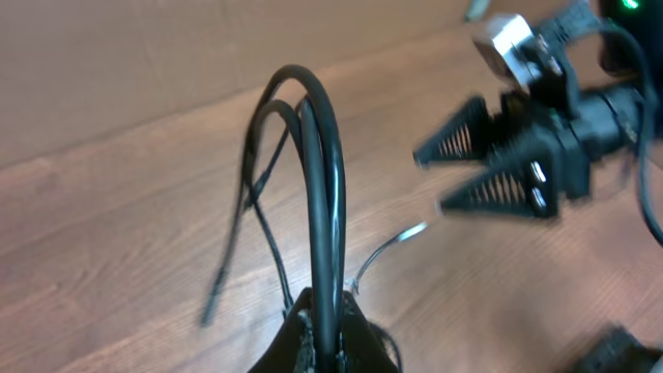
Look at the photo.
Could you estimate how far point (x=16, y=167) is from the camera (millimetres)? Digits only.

586

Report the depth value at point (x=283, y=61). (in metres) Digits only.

0.734

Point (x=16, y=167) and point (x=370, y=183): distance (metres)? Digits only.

0.633

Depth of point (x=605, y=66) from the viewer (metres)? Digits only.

0.256

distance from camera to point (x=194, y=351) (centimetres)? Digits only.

47.1

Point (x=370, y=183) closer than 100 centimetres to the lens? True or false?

true

